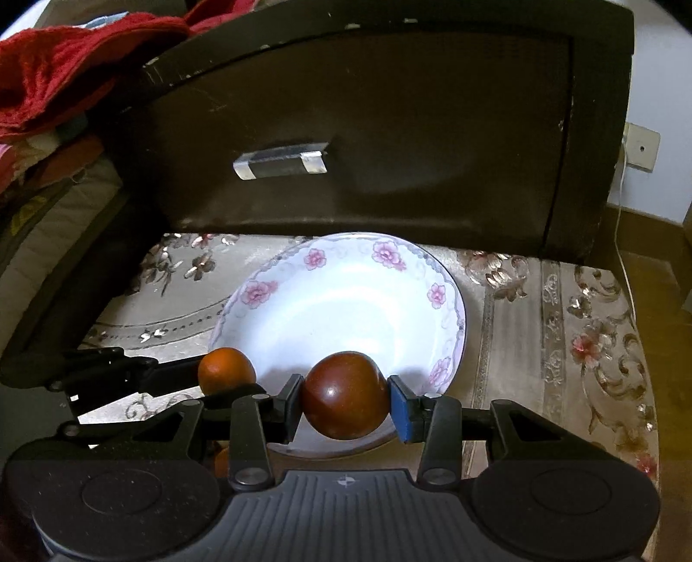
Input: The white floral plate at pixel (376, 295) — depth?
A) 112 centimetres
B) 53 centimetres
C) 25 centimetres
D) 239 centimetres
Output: C) 25 centimetres
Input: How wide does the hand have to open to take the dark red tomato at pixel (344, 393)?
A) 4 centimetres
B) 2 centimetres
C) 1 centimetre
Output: A) 4 centimetres
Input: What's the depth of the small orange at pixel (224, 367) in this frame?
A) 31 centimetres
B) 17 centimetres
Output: B) 17 centimetres
